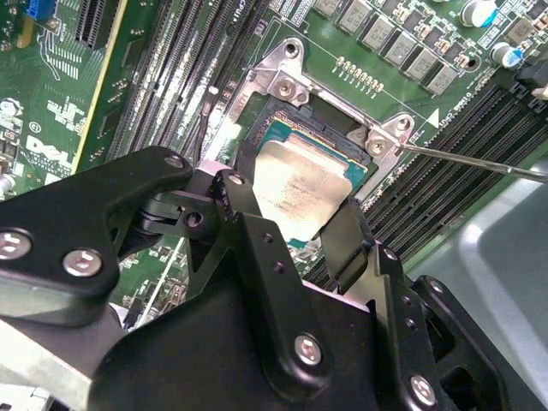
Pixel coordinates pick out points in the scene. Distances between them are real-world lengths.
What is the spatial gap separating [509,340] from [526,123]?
88 millimetres

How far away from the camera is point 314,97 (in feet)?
0.457

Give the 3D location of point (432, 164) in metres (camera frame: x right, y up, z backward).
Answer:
(0.073, 0.018, -0.153)

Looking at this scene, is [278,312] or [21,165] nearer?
[278,312]

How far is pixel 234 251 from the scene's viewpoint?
0.286 feet

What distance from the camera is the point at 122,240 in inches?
3.54

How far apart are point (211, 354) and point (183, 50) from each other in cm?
11.4

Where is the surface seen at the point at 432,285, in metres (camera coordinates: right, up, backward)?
(0.053, -0.027, -0.112)

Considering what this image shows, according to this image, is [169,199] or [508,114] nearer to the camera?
[169,199]

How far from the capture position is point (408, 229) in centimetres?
17.4

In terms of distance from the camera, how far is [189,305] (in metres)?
0.069

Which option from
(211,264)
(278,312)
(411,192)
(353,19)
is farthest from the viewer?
(411,192)

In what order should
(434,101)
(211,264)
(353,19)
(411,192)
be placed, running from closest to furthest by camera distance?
(211,264), (353,19), (434,101), (411,192)

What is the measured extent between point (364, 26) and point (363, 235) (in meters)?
0.077

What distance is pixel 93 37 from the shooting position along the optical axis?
0.123 metres

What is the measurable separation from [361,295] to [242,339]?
52 mm

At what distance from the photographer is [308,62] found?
133 mm

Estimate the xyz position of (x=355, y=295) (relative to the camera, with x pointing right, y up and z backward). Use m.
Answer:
(0.027, -0.030, -0.110)

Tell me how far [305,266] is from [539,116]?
12.7 cm

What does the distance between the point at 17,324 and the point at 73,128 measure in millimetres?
123

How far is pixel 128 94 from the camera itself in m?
0.139

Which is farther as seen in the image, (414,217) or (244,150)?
(414,217)

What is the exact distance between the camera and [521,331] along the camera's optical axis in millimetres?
130
